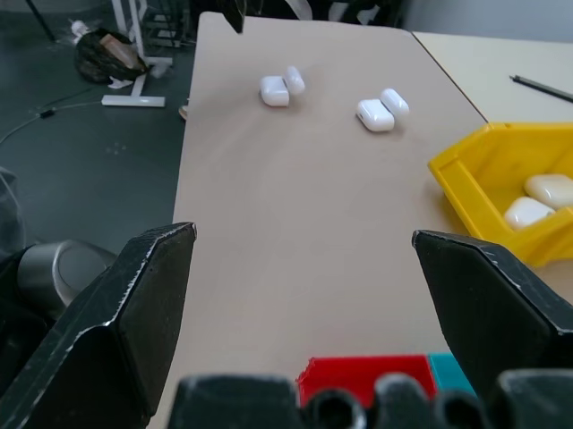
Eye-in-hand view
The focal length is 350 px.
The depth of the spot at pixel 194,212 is 29.7 centimetres.
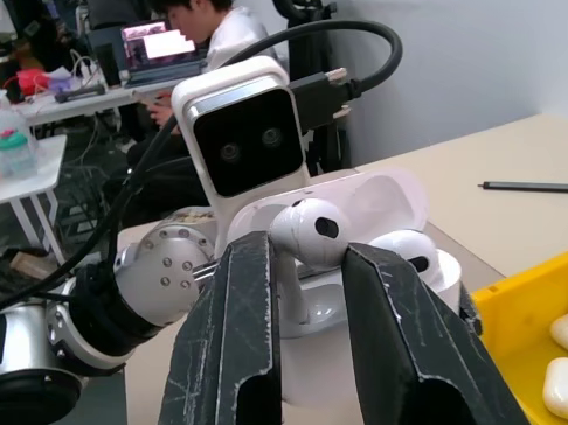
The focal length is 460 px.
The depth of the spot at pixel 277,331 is 6.4 centimetres.
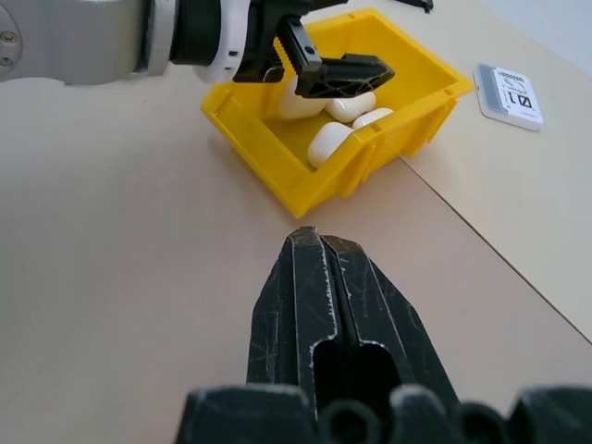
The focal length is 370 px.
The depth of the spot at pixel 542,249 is 30.1 centimetres.
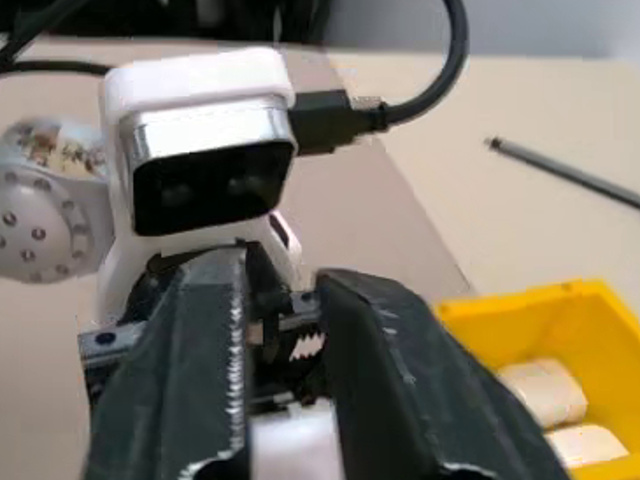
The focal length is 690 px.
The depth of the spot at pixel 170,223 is 19.2 centimetres.
